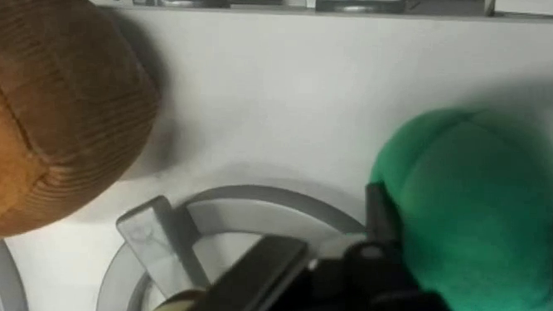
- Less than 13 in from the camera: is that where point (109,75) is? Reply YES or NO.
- YES
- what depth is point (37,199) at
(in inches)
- 7.3 in
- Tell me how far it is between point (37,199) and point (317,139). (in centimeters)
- 8.6 cm
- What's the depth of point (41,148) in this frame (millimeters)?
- 177 mm
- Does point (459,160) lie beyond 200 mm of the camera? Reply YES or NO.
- NO
